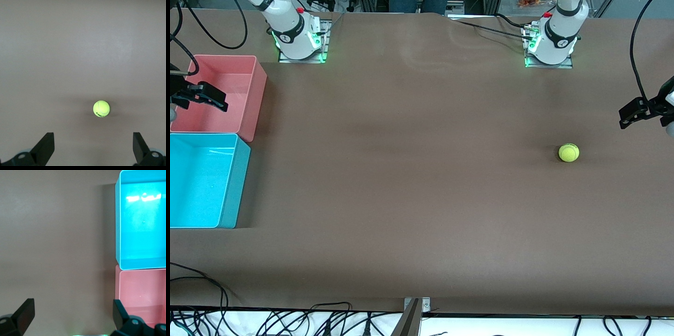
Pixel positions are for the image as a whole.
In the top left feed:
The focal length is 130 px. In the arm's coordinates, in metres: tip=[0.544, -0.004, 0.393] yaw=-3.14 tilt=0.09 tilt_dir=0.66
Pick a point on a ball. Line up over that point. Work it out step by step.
Ball: at (101, 108)
Going straight down, the gripper lands at: (106, 85)
Error right in the image ≈ -0.017 m
Error up in the image ≈ -0.076 m
Image right, in the arm's axes = (cos(yaw), sin(yaw)) = (cos(-3.14), sin(-3.14)) = (-1.000, -0.002)
Image up, in the arm's axes = (-sin(yaw), cos(yaw)) = (0.002, -1.000)
Move = error right × image right + error up × image up = -0.017 × (-1.000, -0.002) + (-0.076) × (0.002, -1.000) = (0.017, 0.076) m
Goal = tip + move = (0.544, -0.004) + (0.017, 0.076) = (0.561, 0.072) m
Distance to move = √(0.017² + 0.076²) = 0.078 m
Lined up already (within 0.02 m)? 0.078 ≥ 0.02, so no
